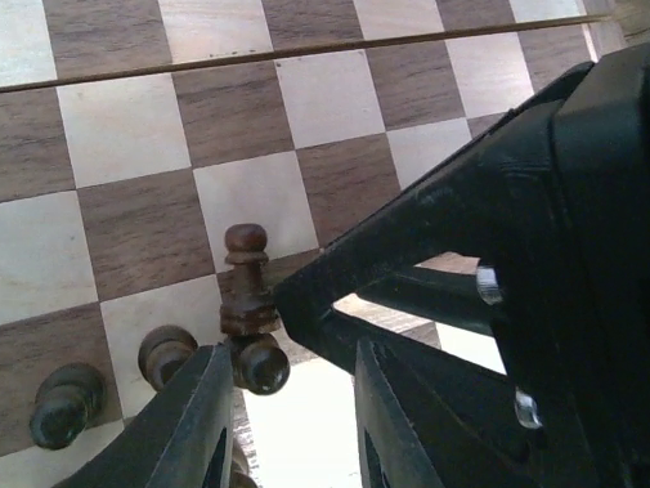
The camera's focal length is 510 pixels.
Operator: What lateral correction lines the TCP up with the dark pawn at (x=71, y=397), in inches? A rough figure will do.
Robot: 2 to the left
